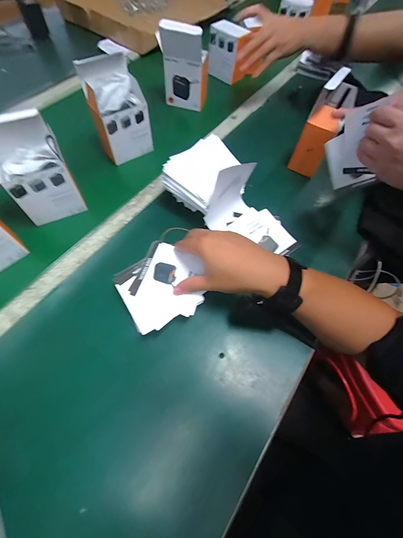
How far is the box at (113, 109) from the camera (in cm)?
50.7
